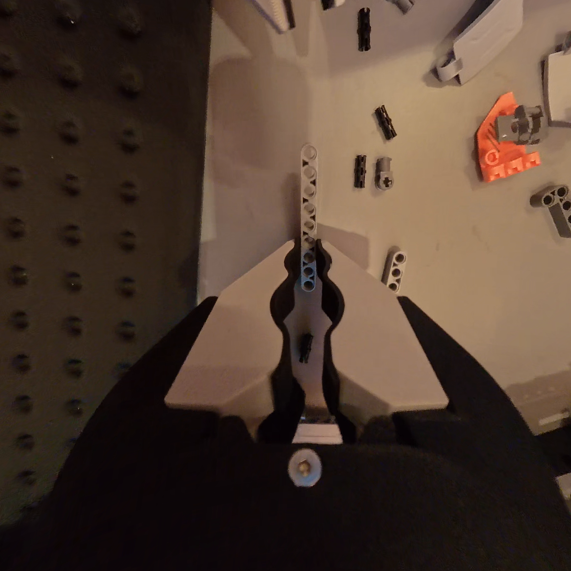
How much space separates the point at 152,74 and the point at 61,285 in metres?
0.102

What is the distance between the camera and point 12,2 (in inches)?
4.51

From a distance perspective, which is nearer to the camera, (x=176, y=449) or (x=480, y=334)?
(x=176, y=449)

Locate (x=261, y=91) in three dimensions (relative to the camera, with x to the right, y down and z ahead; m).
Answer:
(-0.011, -0.096, 0.137)

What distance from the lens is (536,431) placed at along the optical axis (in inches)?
6.95

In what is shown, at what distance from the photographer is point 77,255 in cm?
13.8

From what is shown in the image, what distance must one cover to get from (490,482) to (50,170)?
0.587 ft

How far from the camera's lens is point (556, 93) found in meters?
0.129

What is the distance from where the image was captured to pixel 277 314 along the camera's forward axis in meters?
0.097

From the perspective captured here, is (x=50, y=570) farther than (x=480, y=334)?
No

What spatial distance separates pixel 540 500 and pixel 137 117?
0.169 m

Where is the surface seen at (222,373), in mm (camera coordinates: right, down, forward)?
(-15, 21, 73)

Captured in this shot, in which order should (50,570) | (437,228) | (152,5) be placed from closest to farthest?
(50,570) → (152,5) → (437,228)

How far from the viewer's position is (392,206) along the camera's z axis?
0.148m

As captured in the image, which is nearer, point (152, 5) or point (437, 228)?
point (152, 5)

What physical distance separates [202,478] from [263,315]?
0.044 meters

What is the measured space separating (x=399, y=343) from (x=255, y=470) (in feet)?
0.154

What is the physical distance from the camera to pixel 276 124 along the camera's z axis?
0.140 m

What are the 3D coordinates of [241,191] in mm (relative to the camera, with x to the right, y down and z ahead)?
(-22, -49, 149)

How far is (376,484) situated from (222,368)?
0.041 meters

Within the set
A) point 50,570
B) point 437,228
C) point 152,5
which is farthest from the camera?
point 437,228

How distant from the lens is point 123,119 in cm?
12.4

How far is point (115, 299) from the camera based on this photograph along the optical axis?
143mm
